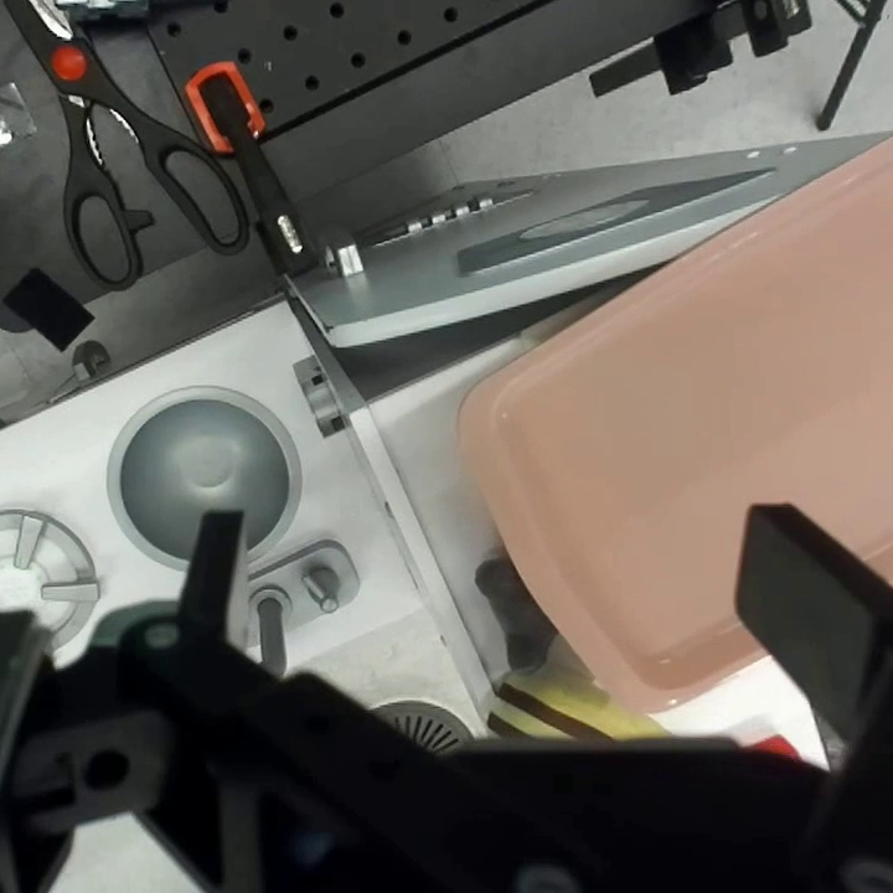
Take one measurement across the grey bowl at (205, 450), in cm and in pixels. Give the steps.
Real span ≈ 15.9 cm
Edge pixels: (109, 487), (297, 462)
Span in the image = √((297 − 109)² + (487 − 462)²) = 190 px
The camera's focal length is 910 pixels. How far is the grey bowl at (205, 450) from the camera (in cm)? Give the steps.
Depth = focal length × real span ÷ span in the image = 910 × 15.9 ÷ 190 = 76.2 cm
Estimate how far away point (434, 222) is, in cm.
66.2
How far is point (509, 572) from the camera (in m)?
0.368
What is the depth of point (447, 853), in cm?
7.4
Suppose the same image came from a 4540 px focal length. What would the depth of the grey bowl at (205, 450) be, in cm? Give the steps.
Depth = focal length × real span ÷ span in the image = 4540 × 15.9 ÷ 190 = 379.9 cm
